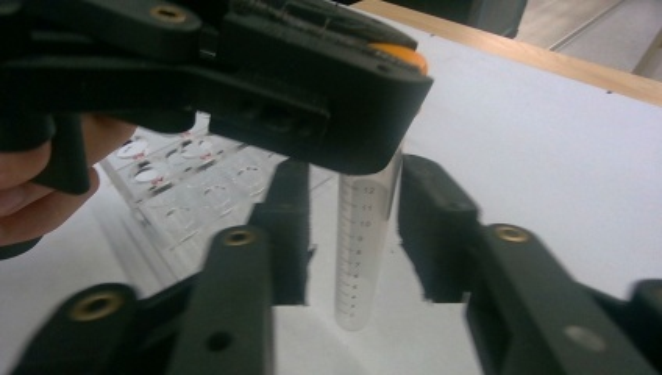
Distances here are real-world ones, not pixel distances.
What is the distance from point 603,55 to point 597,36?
0.25m

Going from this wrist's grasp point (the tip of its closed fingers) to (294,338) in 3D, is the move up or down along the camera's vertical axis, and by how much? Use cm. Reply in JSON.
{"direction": "down", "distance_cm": 7.1}

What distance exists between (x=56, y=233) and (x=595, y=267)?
0.34 m

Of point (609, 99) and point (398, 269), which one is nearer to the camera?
point (398, 269)

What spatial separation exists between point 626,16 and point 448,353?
291.1 centimetres

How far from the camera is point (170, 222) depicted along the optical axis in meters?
0.18

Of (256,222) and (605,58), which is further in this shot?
(605,58)

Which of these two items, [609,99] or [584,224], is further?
[609,99]

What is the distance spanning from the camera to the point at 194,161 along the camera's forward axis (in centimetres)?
16.9

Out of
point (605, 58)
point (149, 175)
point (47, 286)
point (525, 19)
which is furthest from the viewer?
point (525, 19)

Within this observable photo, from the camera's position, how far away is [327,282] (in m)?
0.20

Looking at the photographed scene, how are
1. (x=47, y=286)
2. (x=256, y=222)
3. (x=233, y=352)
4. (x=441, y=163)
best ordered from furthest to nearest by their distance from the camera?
1. (x=441, y=163)
2. (x=47, y=286)
3. (x=256, y=222)
4. (x=233, y=352)

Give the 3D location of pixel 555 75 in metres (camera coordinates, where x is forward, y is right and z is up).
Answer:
(0.344, 0.229, 0.114)

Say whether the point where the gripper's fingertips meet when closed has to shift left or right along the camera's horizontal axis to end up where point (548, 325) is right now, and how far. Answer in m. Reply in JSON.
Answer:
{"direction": "right", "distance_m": 0.021}

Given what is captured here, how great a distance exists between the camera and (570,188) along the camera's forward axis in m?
0.24

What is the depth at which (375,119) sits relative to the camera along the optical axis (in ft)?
0.20

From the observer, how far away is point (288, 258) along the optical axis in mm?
78

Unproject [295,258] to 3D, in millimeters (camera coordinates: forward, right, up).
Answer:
(79, -8, -16)

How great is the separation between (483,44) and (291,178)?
0.45 m

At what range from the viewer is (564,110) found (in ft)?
0.99

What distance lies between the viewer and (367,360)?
0.542 feet

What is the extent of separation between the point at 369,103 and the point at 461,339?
15.5 centimetres

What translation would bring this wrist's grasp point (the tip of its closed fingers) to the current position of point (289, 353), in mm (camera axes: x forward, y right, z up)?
(56, -29, -76)

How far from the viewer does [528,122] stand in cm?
29.1

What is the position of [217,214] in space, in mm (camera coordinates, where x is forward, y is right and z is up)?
(194, -65, -16)

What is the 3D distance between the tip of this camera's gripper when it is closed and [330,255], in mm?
101

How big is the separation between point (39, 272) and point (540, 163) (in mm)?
348
